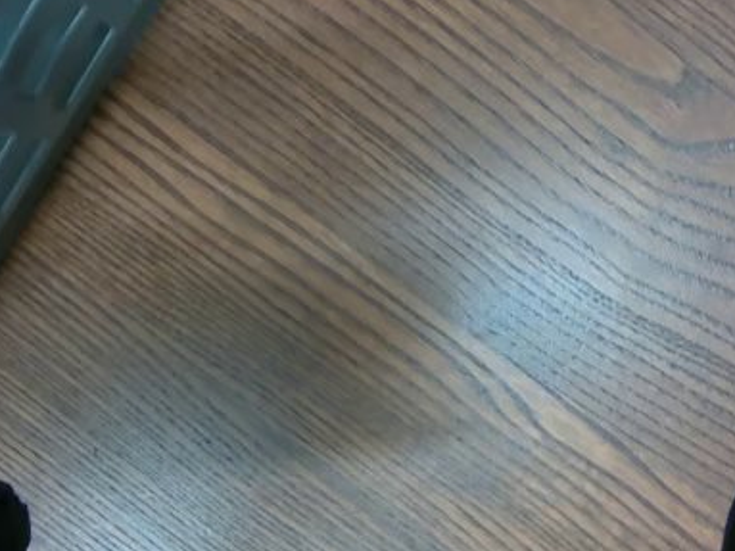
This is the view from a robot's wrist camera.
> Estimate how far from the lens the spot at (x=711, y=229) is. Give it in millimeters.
I'd say 228 millimeters.
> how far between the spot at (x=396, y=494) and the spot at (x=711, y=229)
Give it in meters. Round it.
0.15 meters or so.
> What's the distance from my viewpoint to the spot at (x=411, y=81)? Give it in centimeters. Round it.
Roughly 22 centimeters from the viewpoint.
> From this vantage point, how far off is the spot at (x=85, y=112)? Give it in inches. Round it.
Approximately 8 inches.
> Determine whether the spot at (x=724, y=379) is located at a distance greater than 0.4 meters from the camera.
Nope
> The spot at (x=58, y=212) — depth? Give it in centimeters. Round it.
Maybe 22 centimeters.
